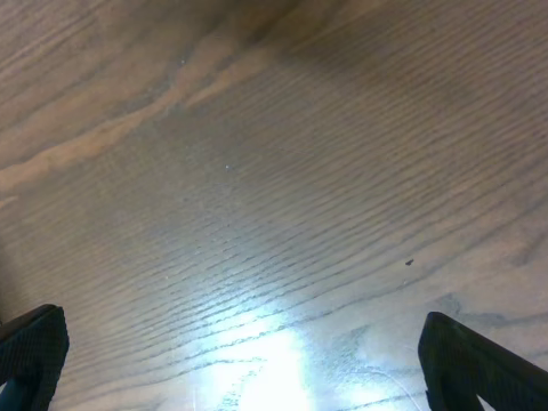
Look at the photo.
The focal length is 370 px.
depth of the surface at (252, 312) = 10 inches.
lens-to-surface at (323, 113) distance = 9 inches.
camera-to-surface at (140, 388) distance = 10 inches.
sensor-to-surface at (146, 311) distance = 10 inches.
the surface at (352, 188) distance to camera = 9 inches.
